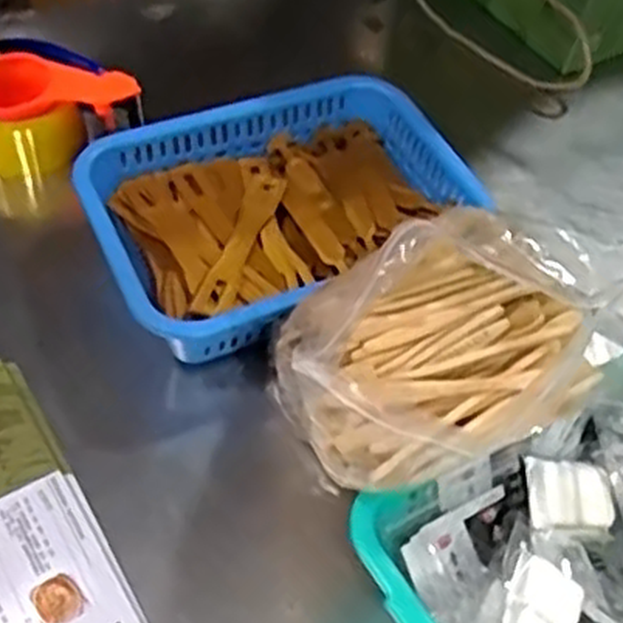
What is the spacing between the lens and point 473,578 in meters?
0.57

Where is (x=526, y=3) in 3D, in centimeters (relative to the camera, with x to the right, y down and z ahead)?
(24.6, -35.2, 101.5)

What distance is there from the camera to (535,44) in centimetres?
102.3

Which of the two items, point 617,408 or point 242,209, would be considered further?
point 242,209

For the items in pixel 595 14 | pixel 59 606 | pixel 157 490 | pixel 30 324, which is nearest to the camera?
pixel 59 606

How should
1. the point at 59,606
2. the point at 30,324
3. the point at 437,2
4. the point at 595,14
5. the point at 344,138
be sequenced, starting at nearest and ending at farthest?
the point at 59,606, the point at 30,324, the point at 344,138, the point at 595,14, the point at 437,2

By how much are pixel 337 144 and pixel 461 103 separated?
0.24 metres

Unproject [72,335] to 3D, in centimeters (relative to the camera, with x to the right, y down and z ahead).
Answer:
(-20.3, 2.0, 74.6)

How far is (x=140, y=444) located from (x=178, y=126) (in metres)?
0.29

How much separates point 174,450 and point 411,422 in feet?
0.75

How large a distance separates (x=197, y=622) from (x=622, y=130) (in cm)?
67.2

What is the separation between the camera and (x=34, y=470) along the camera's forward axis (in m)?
0.64

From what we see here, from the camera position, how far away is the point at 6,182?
35.16 inches

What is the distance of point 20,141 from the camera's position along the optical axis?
0.84m

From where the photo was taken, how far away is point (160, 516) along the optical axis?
63.6 cm

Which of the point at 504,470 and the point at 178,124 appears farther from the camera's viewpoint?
the point at 178,124

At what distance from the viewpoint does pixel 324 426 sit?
0.51 m

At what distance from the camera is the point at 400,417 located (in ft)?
1.70

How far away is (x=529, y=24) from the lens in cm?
102.1

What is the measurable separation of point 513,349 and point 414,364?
0.06 m

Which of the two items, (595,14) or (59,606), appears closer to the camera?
(59,606)

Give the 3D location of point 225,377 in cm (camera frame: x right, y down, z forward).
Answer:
(-7.0, 5.4, 72.0)

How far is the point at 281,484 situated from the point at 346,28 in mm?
1337
